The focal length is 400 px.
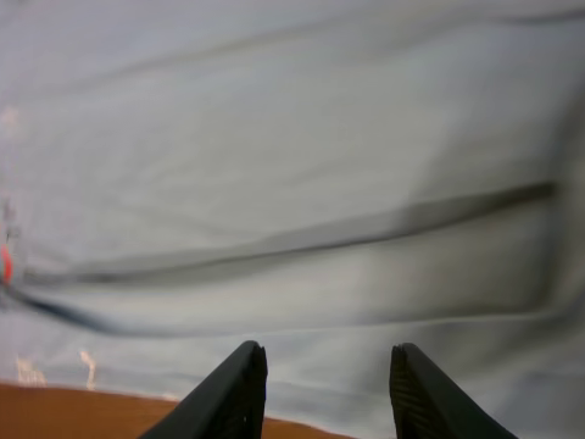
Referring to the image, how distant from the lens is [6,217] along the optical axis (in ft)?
1.00

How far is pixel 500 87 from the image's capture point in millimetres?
146

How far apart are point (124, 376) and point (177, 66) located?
219 millimetres

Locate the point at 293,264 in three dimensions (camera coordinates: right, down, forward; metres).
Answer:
(0.001, 0.023, 0.209)

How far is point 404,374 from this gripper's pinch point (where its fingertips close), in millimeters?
21

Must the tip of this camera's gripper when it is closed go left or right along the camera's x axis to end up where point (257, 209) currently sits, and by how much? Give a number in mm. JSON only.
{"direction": "left", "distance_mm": 26}

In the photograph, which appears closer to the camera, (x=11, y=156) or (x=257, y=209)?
(x=257, y=209)

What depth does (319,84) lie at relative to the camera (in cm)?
17.7

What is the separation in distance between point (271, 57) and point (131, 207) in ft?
0.42

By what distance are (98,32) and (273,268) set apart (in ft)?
0.53

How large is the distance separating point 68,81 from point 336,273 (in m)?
0.19

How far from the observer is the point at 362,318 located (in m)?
0.20

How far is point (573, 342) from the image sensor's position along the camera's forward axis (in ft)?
0.52

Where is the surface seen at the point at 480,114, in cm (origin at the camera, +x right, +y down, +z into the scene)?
(7.6, -4.2, 15.2)

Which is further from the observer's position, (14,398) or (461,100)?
(14,398)

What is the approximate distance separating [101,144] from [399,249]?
0.18 m

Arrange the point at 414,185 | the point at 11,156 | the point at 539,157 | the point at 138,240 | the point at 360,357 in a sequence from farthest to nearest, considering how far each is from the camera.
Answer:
1. the point at 11,156
2. the point at 138,240
3. the point at 360,357
4. the point at 414,185
5. the point at 539,157

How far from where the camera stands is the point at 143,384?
289mm

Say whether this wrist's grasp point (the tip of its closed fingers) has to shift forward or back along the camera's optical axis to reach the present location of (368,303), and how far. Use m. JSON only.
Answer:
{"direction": "forward", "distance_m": 0.102}

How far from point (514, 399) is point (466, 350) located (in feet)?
0.10

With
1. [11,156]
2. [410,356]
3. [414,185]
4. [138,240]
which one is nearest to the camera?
[410,356]

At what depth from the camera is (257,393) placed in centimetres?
9.3

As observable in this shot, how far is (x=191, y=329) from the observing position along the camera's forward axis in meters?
0.25

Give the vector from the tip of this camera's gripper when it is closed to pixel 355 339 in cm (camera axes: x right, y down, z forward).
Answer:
(2.5, 2.8, 11.0)

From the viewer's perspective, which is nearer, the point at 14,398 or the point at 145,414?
the point at 145,414

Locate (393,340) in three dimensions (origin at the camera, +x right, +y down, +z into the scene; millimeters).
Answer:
(51, 61, 196)

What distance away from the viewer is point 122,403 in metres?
0.31
